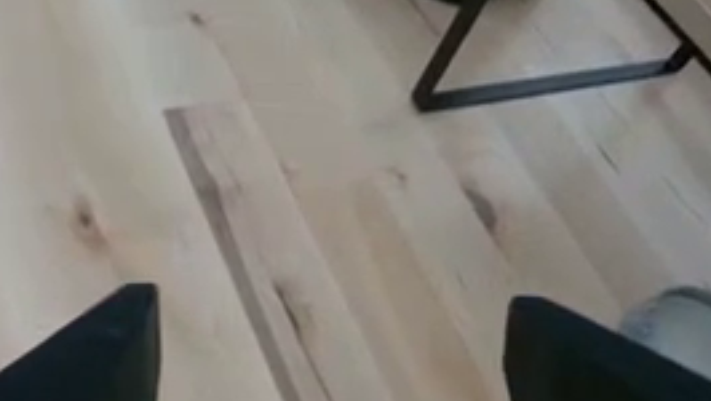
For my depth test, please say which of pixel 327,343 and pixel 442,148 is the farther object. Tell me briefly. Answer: My answer is pixel 442,148.
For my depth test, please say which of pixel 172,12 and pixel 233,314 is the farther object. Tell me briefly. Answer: My answer is pixel 172,12.
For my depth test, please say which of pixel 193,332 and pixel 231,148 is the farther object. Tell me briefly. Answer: My answer is pixel 231,148.
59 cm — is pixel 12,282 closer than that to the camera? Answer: Yes.
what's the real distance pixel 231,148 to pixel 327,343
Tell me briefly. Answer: Straight line: 10.4 cm.
